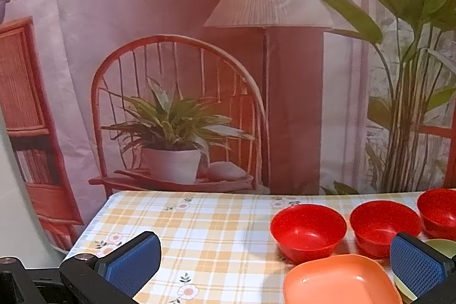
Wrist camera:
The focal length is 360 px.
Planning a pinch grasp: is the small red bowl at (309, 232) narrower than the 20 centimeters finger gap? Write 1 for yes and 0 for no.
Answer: 1
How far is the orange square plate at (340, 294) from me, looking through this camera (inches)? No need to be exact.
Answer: 17 inches.
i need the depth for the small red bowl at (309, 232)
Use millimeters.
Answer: 535 millimeters.
